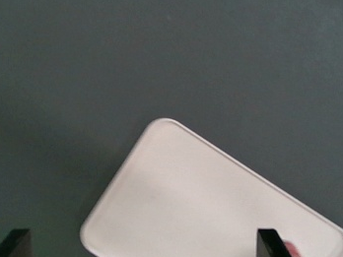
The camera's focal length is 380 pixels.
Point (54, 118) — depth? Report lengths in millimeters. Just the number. 599
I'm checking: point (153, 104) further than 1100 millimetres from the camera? No.
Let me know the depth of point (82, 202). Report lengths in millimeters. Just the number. 620
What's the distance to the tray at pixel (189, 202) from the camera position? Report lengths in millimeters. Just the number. 610
